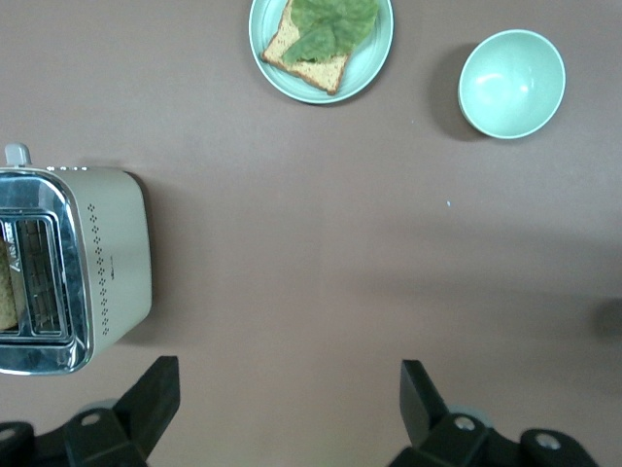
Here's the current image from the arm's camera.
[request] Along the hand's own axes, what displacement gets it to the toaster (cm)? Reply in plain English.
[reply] The end effector reaches the toaster with its fingertips after moving 27.3 centimetres to the left, 0.2 centimetres up and 26.9 centimetres forward.
